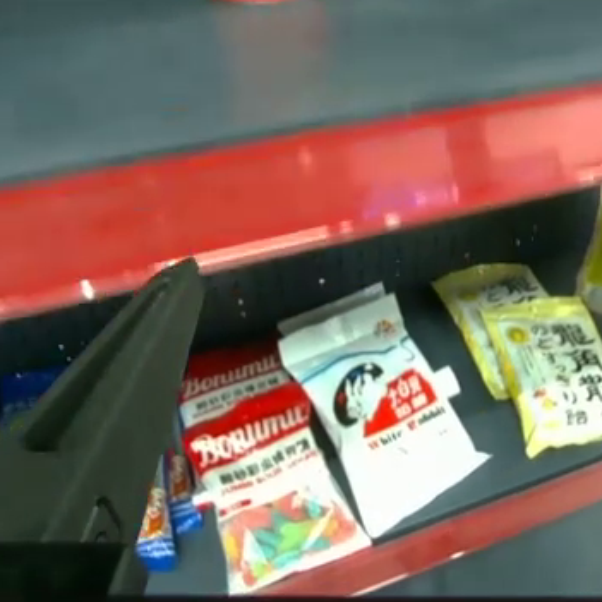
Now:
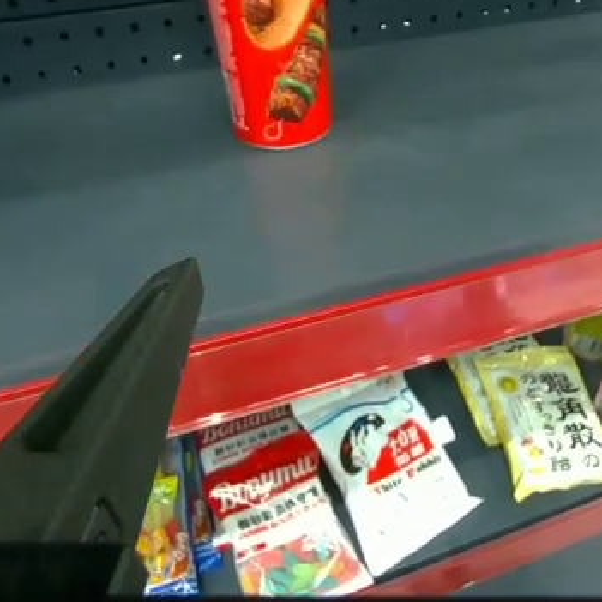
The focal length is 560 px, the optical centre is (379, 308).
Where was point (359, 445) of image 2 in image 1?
[355, 395]
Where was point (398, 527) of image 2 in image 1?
[398, 482]
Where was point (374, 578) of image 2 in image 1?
[372, 539]
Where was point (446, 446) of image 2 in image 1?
[451, 399]
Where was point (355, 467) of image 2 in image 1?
[351, 418]
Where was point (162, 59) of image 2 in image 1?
out of view
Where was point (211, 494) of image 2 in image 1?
[191, 447]
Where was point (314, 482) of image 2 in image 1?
[305, 434]
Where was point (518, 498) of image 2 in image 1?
[531, 453]
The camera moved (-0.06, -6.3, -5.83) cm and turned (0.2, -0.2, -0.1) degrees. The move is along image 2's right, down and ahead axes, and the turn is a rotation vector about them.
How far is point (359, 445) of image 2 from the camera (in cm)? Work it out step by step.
In image 1: (355, 395)
Lens distortion: small
Without the rotation = (355, 395) rotated by (-0.2, 0.2, 0.1) degrees = (357, 397)
Disparity in y = 397 − 445 = -48 px
Pixels from centre = 397 − 308 = 89 px
Depth = (focal length × move down − pixels from centre × move ahead) ÷ disparity = (560 × (-6.3) − 89 × (-5.83)) ÷ (-48) = (-3528 − (-518.87)) ÷ (-48) = -3009.13 ÷ (-48) = 62.7 cm
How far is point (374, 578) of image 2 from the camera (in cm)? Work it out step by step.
In image 1: (372, 539)
Lens distortion: small
Without the rotation = (372, 539) rotated by (-0.2, 0.2, 0.1) degrees = (374, 541)
Disparity in y = 541 − 578 = -37 px
Pixels from centre = 541 − 308 = 233 px
Depth = (focal length × move down − pixels from centre × move ahead) ÷ disparity = (560 × (-6.3) − 233 × (-5.83)) ÷ (-37) = (-3528 − (-1358.39)) ÷ (-37) = -2169.61 ÷ (-37) = 58.6 cm
